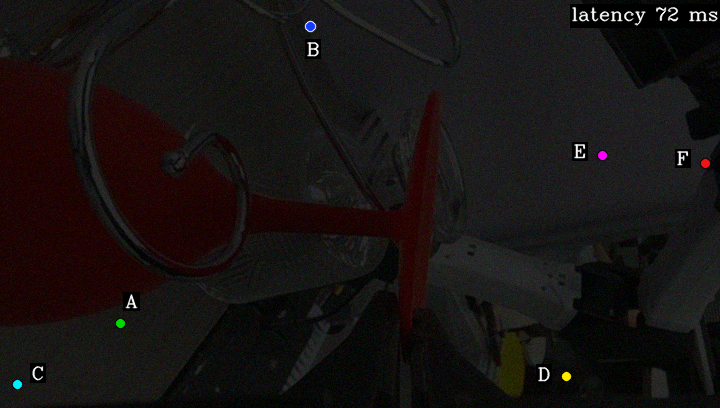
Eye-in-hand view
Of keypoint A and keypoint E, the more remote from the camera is keypoint E.
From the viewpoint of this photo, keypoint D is 318.0 cm away.
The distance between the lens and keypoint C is 39.8 cm.
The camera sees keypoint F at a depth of 72.9 cm.
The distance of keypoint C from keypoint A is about 8.5 cm.
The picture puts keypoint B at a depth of 79.0 cm.
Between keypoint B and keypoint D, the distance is 303.0 cm.
